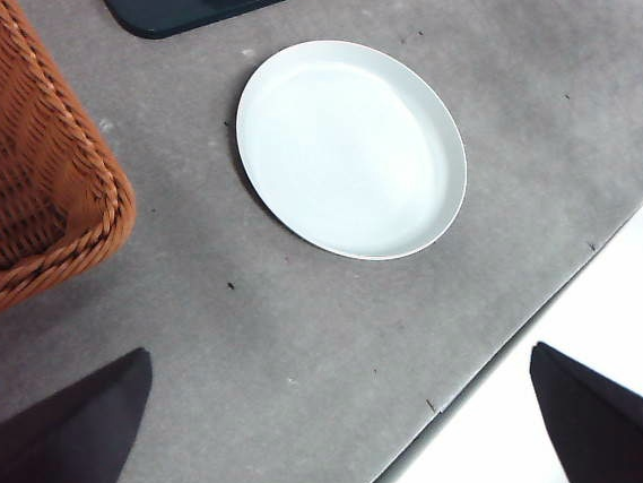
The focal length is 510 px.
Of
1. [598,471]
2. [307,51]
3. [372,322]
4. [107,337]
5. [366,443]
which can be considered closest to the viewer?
[598,471]

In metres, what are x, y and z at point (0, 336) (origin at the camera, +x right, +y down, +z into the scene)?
(-0.176, 0.052, 0.292)

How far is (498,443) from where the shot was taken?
36.0 cm

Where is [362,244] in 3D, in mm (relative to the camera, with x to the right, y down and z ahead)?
(30, 3, 376)

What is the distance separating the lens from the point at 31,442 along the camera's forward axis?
8.4 centimetres

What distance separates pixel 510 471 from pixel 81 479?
333 millimetres

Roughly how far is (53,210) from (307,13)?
0.867 feet

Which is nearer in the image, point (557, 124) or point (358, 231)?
point (358, 231)

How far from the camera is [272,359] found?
1.093 ft

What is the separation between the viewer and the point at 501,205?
0.437m

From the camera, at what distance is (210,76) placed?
39.0cm

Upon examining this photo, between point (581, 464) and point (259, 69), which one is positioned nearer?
point (581, 464)

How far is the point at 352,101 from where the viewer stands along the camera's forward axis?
0.420 meters

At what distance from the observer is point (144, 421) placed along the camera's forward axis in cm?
29.9

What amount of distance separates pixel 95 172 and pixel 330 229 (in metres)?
0.162

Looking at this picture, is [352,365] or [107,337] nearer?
[107,337]

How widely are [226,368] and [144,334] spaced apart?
53 millimetres

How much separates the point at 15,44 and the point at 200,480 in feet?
0.858

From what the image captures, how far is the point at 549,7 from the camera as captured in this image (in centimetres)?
55.4

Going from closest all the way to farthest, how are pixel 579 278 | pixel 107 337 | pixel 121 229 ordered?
pixel 121 229
pixel 107 337
pixel 579 278

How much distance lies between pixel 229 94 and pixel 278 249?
12.7 cm

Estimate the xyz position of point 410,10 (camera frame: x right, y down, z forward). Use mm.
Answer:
(85, -219, 484)

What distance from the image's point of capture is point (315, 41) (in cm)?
41.0
